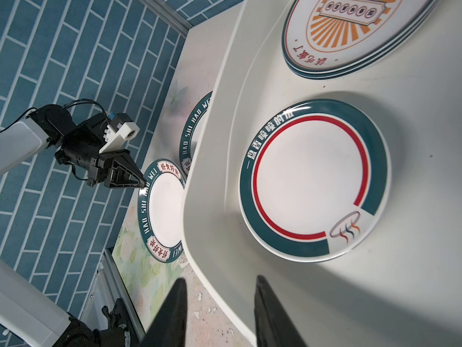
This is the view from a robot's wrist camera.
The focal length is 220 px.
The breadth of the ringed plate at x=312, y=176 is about 6.8 inches.
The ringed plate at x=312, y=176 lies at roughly 10.0 inches from the camera.
